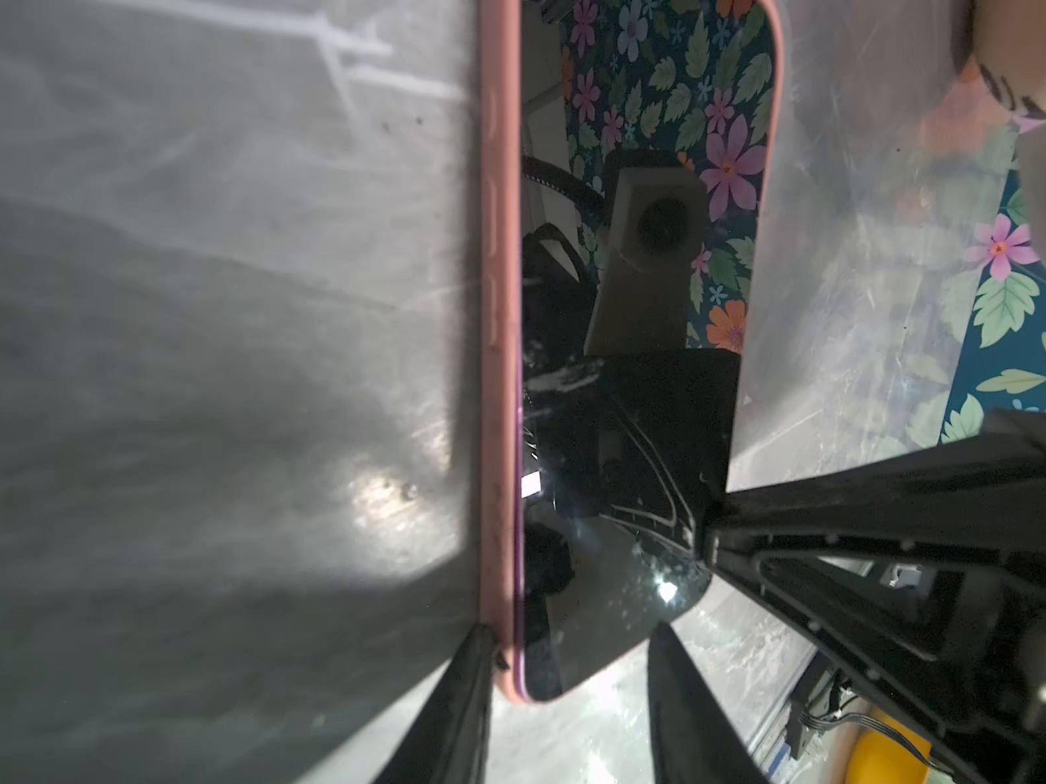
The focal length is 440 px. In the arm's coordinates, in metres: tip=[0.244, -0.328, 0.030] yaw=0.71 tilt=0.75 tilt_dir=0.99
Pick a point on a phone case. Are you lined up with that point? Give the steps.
Phone case: pixel (499, 409)
Going straight down, the gripper lands at: (573, 652)
Error right in the image ≈ -0.008 m
Error up in the image ≈ 0.050 m
Image right, in the arm's axes = (cos(yaw), sin(yaw)) = (cos(0.71), sin(0.71)) = (0.758, 0.652)
Image up, in the arm's axes = (-sin(yaw), cos(yaw)) = (-0.652, 0.758)
Move = error right × image right + error up × image up = -0.008 × (0.758, 0.652) + 0.050 × (-0.652, 0.758) = (-0.039, 0.033) m
Target = tip + move = (0.244, -0.328) + (-0.039, 0.033) = (0.205, -0.295) m
Distance to move = √((-0.039)² + 0.033²) = 0.051 m
Lined up (within 0.02 m)? 0.051 ≥ 0.02, so no
